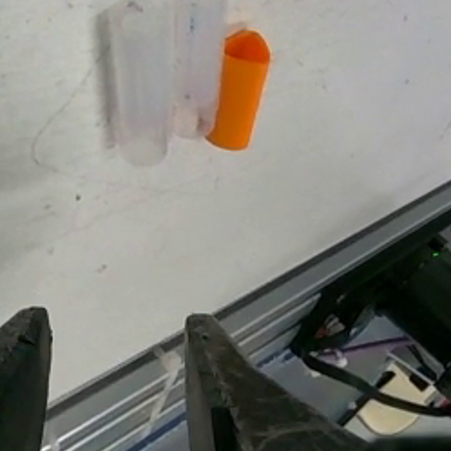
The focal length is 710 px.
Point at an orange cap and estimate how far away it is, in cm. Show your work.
Position in the image: (249, 51)
Edges: (230, 150), (251, 32)
Size in the image = sqrt((251 - 230)^2 + (150 - 32)^2) = 120 px
Physical size ≈ 3.1 cm
Distance from the camera = focal length * physical size / size in the image = 710 * 3.1 / 120 = 18.3 cm
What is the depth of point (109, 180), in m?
0.178
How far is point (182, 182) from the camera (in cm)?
20.4
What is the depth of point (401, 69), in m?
0.254
